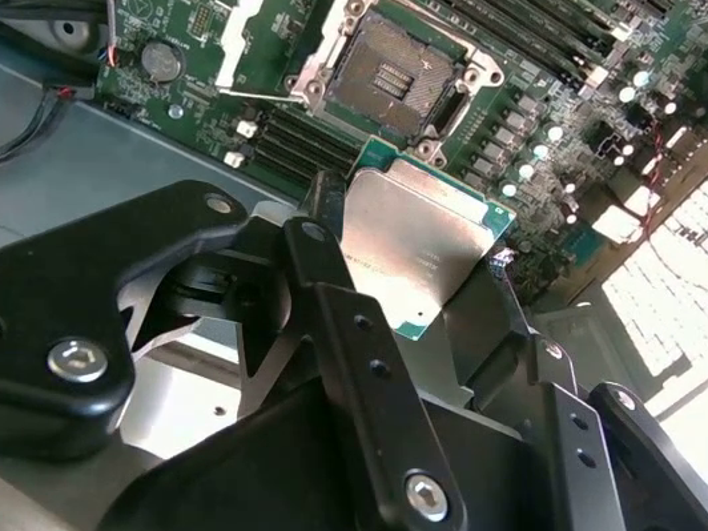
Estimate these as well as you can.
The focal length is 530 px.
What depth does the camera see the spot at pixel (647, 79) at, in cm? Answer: Approx. 27.2 cm
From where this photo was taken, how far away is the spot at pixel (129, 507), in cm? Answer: Approx. 5.5 cm
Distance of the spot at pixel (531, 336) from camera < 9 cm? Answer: No
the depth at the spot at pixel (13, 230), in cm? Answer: Approx. 20.6 cm
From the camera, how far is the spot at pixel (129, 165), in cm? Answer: Approx. 27.6 cm
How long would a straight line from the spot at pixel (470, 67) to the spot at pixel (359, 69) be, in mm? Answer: Approx. 58 mm
